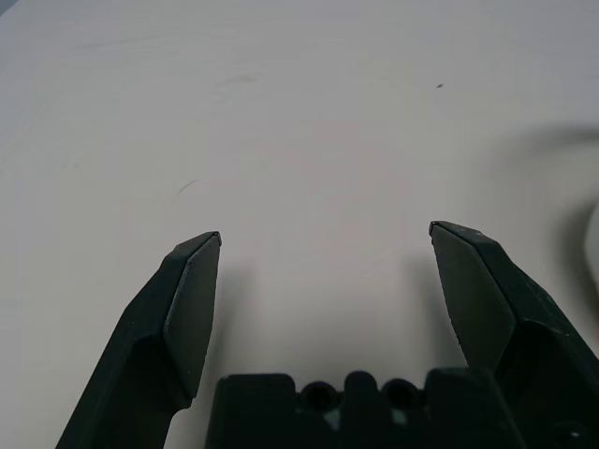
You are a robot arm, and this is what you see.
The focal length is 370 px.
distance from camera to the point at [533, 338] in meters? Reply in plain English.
Roughly 0.075 meters from the viewpoint.
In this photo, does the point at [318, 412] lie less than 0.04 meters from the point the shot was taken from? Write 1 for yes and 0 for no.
0
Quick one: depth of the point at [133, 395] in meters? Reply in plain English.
About 0.072 meters.
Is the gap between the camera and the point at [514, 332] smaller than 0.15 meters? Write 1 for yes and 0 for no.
1
